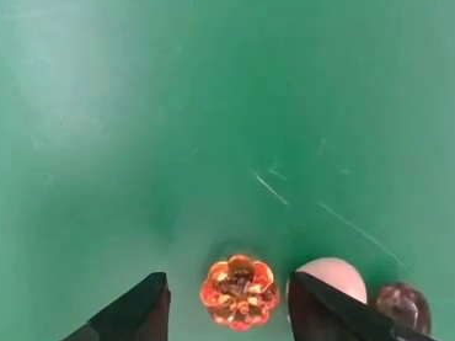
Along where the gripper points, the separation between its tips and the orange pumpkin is 1.2 cm.
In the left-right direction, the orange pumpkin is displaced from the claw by 0.5 cm right.
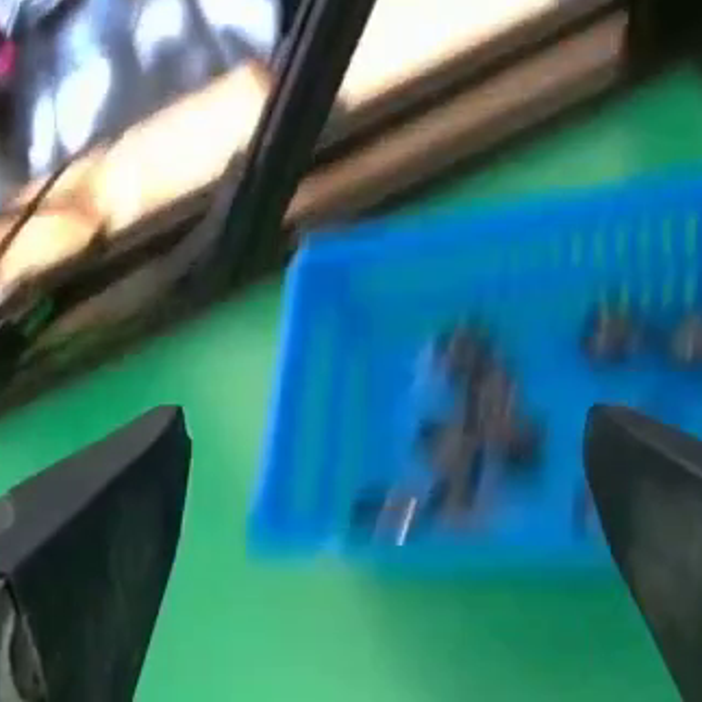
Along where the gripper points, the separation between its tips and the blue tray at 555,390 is 10.7 cm.
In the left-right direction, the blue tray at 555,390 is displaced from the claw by 6.4 cm right.
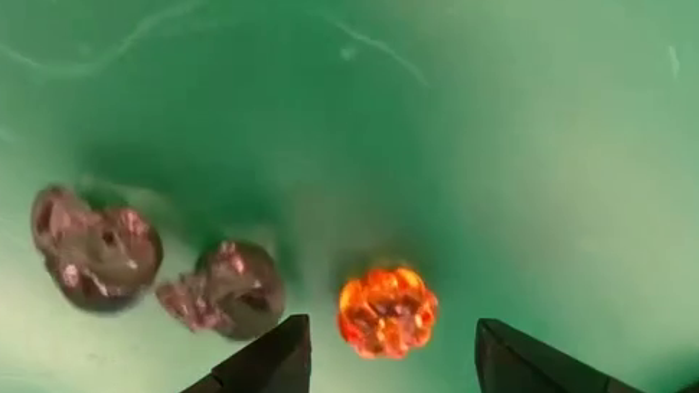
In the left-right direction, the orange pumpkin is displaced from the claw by 0.3 cm left.
